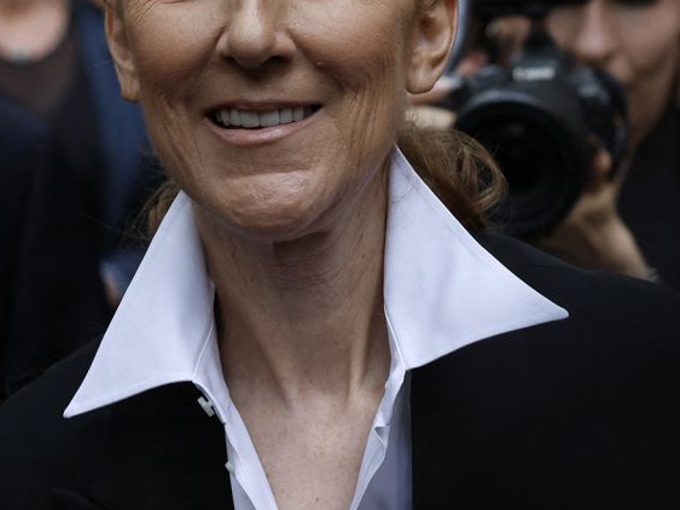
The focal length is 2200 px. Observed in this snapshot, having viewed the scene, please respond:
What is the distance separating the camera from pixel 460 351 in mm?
2351

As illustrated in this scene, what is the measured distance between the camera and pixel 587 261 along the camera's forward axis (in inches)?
137

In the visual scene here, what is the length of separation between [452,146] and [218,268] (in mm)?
532

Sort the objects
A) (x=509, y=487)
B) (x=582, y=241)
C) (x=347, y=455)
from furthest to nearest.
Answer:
(x=582, y=241)
(x=347, y=455)
(x=509, y=487)

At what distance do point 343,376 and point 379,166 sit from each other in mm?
239

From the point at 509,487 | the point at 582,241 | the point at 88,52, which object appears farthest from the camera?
the point at 88,52

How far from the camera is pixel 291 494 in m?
2.33

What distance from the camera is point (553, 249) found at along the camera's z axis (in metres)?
3.49

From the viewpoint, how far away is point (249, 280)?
246cm

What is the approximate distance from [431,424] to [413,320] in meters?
0.14

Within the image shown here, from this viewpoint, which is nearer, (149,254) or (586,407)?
(586,407)

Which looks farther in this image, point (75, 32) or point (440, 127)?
point (75, 32)

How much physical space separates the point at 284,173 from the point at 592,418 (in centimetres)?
135

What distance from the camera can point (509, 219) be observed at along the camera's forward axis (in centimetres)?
316

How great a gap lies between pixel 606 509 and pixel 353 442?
1336 mm

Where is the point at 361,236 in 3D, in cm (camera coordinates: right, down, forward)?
(2, -2, 248)

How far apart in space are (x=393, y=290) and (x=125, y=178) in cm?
275

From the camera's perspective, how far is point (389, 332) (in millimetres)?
2410

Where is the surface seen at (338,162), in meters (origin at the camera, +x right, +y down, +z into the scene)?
(0.00, -0.10, 2.40)

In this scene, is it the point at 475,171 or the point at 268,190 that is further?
the point at 475,171

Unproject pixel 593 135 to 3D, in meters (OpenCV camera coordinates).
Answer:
(0.39, -0.18, 3.40)

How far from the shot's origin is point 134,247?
3.30 m

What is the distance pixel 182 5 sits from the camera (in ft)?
7.83
